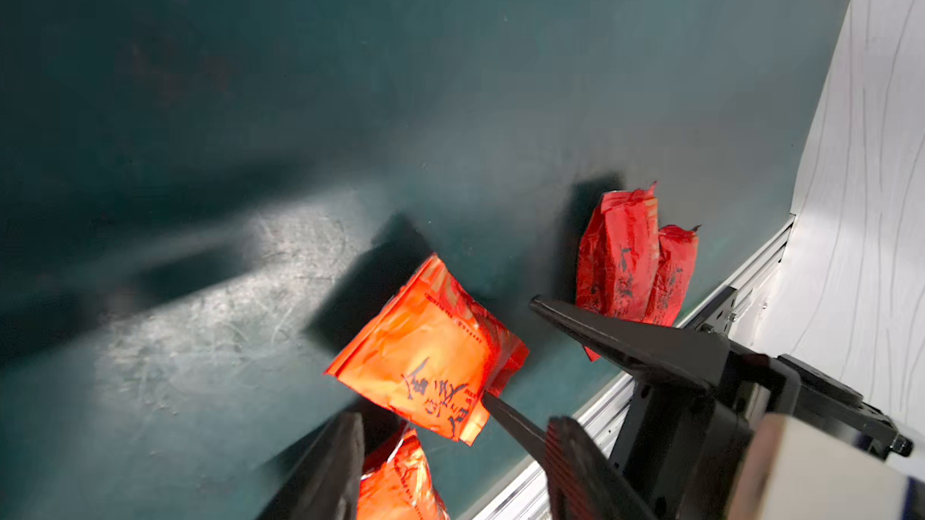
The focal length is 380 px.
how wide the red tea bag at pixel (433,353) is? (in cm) 5.1 cm.
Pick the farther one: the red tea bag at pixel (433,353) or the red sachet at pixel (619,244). The red sachet.
